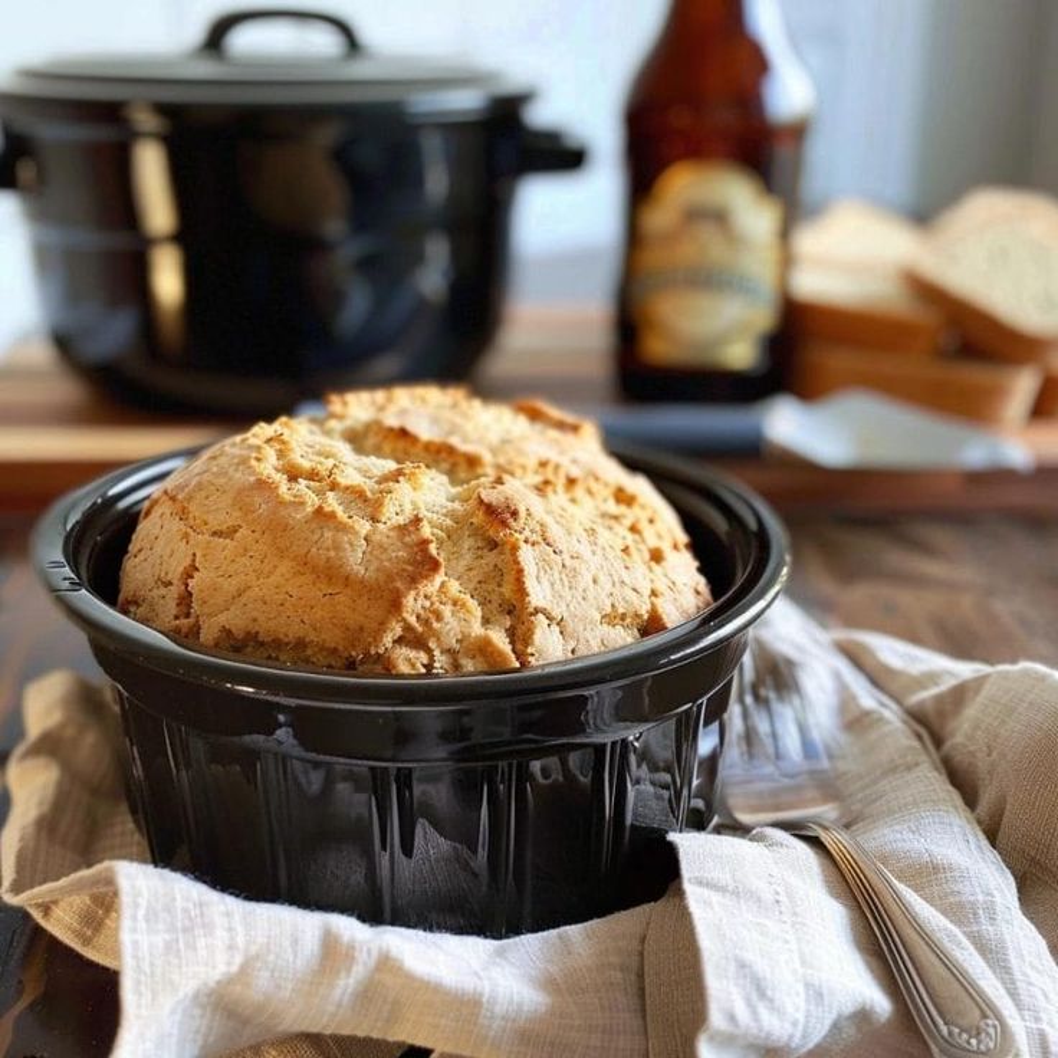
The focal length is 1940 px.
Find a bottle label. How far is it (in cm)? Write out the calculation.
Pixel: (706, 268)
Endpoints: (697, 367), (713, 161)
Size in the image = sqrt((713 - 697)^2 + (367 - 161)^2) = 207 px
Actual size ≈ 7.9 cm
Depth = focal length * actual size / size in the image = 1940 * 7.9 / 207 = 74.0 cm
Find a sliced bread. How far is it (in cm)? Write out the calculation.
Pixel: (922, 380)
Endpoints: (795, 362), (1037, 394)
Size in the image = sqrt((1037 - 795)^2 + (394 - 362)^2) = 244 px
Actual size ≈ 9.5 cm
Depth = focal length * actual size / size in the image = 1940 * 9.5 / 244 = 75.5 cm
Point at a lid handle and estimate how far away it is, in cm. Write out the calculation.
Pixel: (272, 13)
Endpoints: (206, 32), (348, 23)
Size in the image = sqrt((348 - 206)^2 + (32 - 23)^2) = 142 px
Actual size ≈ 5.0 cm
Depth = focal length * actual size / size in the image = 1940 * 5.0 / 142 = 68.3 cm
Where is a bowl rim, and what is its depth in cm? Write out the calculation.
Pixel: (410, 686)
Endpoints: (59, 600), (778, 594)
Size in the image = sqrt((778 - 59)^2 + (600 - 594)^2) = 719 px
Actual size ≈ 15.9 cm
Depth = focal length * actual size / size in the image = 1940 * 15.9 / 719 = 42.9 cm
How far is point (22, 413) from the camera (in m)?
0.75
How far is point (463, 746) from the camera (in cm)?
41.7
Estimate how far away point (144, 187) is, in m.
0.67
